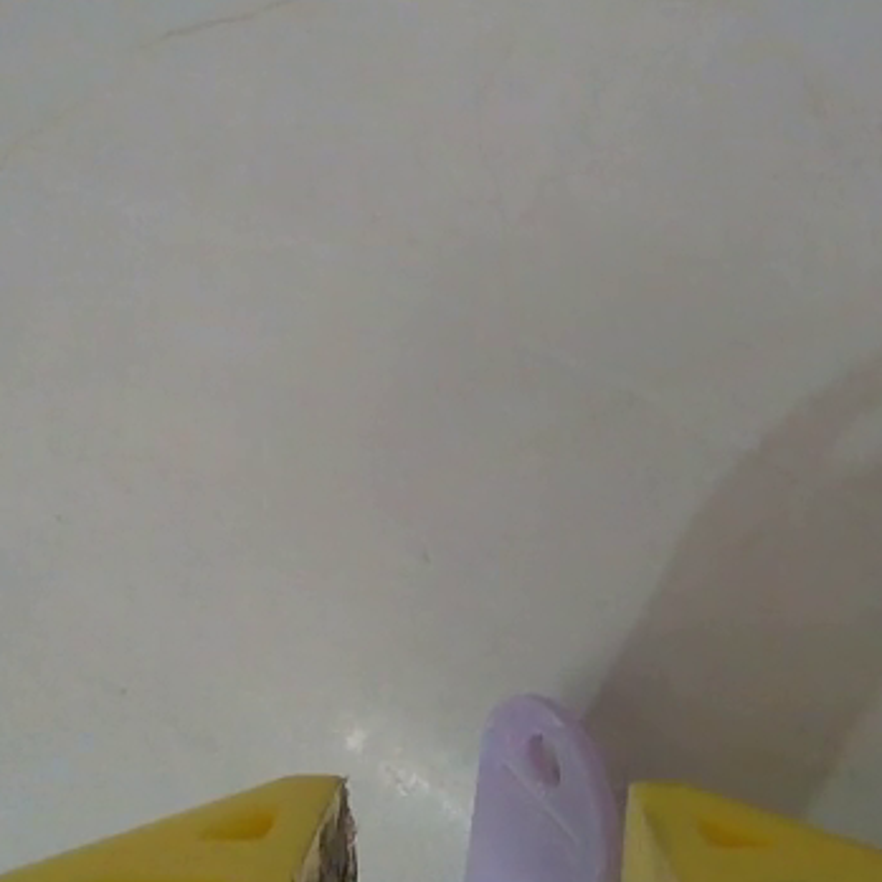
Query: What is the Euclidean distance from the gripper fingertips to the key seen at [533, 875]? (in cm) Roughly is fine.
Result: 3 centimeters
